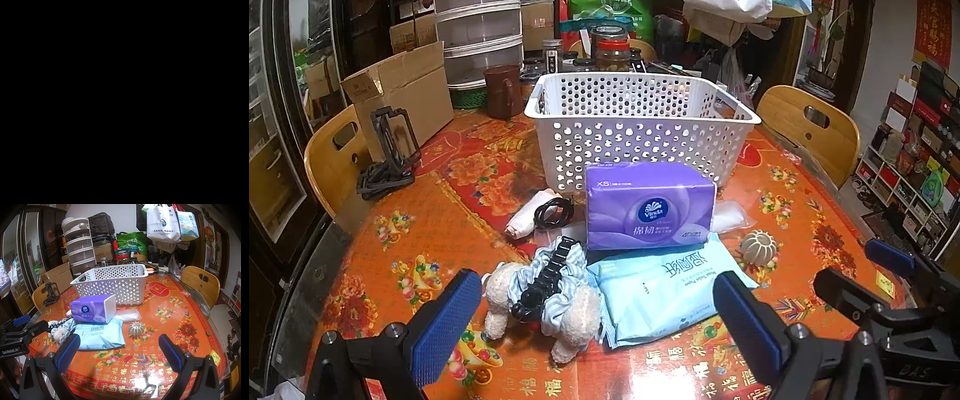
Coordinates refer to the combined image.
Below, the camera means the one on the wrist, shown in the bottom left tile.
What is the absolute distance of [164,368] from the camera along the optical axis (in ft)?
0.536

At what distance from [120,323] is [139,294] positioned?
0.124m

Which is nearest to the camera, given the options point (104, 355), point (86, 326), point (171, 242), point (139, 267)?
point (104, 355)

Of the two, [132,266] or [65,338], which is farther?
[132,266]

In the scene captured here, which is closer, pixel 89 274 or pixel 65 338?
pixel 65 338

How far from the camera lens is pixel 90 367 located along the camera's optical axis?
0.190m

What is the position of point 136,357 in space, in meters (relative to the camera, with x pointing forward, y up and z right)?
(0.203, -0.122, 0.042)

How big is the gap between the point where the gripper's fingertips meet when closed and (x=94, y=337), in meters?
0.120

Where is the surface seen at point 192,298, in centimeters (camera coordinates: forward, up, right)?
(35.8, 4.7, 37.0)

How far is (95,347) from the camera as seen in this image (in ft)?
0.711

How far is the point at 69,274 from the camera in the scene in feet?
2.091

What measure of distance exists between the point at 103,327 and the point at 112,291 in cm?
13.7

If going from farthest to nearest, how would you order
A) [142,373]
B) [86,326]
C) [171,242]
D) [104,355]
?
[171,242]
[86,326]
[104,355]
[142,373]

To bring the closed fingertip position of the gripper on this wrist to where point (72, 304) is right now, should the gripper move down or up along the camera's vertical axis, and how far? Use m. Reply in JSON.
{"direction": "up", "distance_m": 0.045}

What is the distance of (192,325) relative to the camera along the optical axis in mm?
239

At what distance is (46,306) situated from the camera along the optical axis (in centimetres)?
47.3

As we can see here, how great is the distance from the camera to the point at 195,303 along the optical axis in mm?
325

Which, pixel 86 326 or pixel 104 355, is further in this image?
pixel 86 326

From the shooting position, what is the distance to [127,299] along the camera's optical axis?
0.342 meters

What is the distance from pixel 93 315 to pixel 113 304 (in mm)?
84

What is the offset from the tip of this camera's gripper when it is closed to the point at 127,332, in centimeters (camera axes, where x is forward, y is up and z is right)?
(14.0, -3.7, 2.2)

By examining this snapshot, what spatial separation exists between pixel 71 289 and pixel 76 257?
11.44 inches

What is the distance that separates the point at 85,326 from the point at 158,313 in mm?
250

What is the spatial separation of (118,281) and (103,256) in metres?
0.972

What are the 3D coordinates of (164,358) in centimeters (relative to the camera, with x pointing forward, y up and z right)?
(18.4, -12.5, 11.1)

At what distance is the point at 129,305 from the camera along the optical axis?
37.1cm

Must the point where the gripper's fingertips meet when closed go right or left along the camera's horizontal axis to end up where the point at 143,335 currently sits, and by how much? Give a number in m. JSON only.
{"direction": "right", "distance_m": 0.066}
